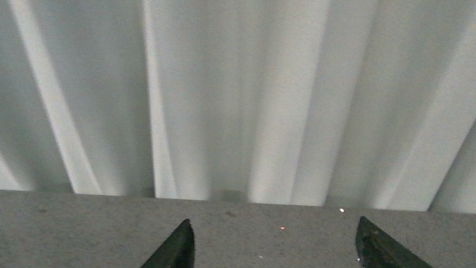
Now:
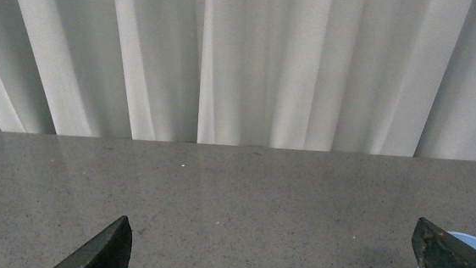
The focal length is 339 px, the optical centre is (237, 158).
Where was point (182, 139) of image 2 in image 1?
[138, 190]
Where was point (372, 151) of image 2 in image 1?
[376, 206]
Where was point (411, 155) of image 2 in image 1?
[424, 210]
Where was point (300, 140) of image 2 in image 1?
[285, 196]
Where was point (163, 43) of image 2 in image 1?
[98, 81]
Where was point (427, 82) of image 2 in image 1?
[452, 130]
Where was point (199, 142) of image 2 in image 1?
[157, 197]
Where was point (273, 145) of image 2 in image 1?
[251, 200]
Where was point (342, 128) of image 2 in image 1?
[339, 179]
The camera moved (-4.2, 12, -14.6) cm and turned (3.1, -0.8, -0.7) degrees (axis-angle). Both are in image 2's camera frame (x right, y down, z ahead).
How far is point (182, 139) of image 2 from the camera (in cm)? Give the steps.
In image 1: (138, 190)
Lens distortion: small
With the camera's turn undone = (138, 190) rotated by (-3.1, 0.8, 0.7) degrees = (142, 207)
Disparity in y = 207 − 139 = 68 px
Pixels from centre = 207 − 158 = 49 px
Depth = (focal length × move down − pixels from centre × move ahead) / disparity = (339 × 12 − 49 × (-14.6)) / 68 = (4068 − (-715.4)) / 68 = 4783.4 / 68 = 70.3 cm
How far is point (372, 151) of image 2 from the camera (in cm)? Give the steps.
In image 1: (376, 206)
Lens distortion: small
With the camera's turn undone = (376, 206) rotated by (-3.1, 0.8, 0.7) degrees = (382, 227)
Disparity in y = 227 − 151 = 76 px
Pixels from centre = 227 − 158 = 69 px
Depth = (focal length × move down − pixels from centre × move ahead) / disparity = (339 × 12 − 69 × (-14.6)) / 76 = (4068 − (-1007.4)) / 76 = 5075.4 / 76 = 66.8 cm
